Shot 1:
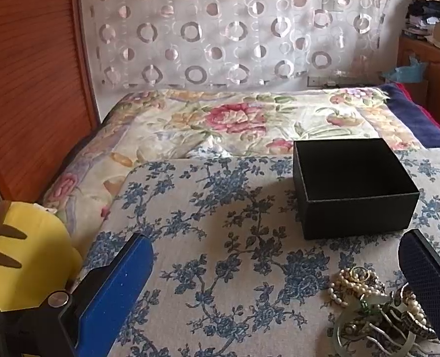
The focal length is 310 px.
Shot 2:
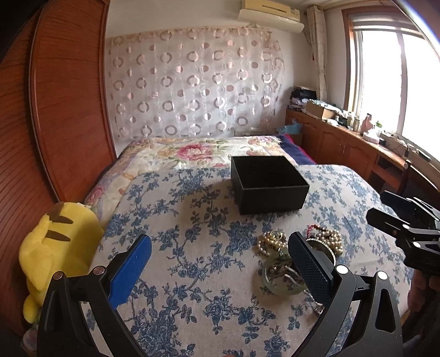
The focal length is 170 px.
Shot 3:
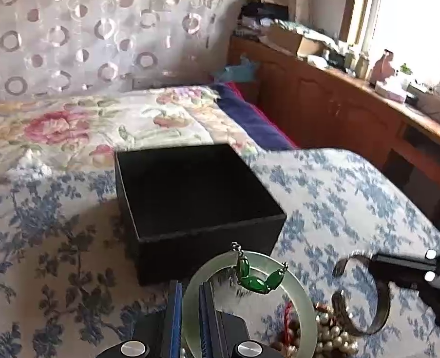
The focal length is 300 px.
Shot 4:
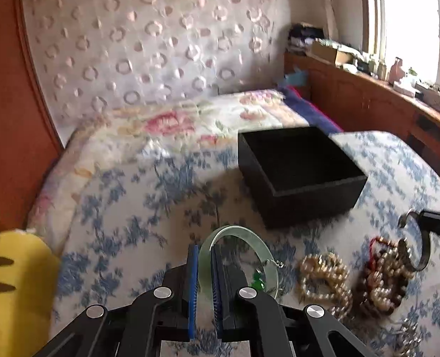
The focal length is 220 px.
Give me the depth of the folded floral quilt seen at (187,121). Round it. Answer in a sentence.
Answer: It's about 112 centimetres away.
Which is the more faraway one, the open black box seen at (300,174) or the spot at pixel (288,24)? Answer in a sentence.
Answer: It's the spot at pixel (288,24).
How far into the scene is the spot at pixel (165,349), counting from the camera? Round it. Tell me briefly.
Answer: Looks like 14 centimetres.
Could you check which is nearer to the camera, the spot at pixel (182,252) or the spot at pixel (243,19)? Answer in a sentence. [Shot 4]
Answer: The spot at pixel (182,252) is closest.
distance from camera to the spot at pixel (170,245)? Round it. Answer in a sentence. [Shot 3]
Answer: Its depth is about 21 centimetres.
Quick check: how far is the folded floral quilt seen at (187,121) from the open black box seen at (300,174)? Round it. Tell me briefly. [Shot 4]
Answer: 92 centimetres
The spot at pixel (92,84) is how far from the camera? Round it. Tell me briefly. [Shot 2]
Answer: Looks like 73 centimetres.
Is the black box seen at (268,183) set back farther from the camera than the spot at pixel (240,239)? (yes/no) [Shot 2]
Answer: yes
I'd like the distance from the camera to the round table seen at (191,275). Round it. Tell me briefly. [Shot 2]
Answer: About 20 centimetres from the camera.
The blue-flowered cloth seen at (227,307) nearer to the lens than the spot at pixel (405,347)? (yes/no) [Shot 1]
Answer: no
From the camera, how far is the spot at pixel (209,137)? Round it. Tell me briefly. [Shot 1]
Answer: Close to 110 centimetres.
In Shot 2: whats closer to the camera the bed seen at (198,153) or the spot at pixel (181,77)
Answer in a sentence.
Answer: It looks like the bed seen at (198,153) is nearer.
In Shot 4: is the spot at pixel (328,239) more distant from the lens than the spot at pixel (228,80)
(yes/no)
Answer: no
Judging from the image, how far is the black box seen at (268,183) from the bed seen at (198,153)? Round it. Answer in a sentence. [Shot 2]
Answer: I'd say 93 centimetres.
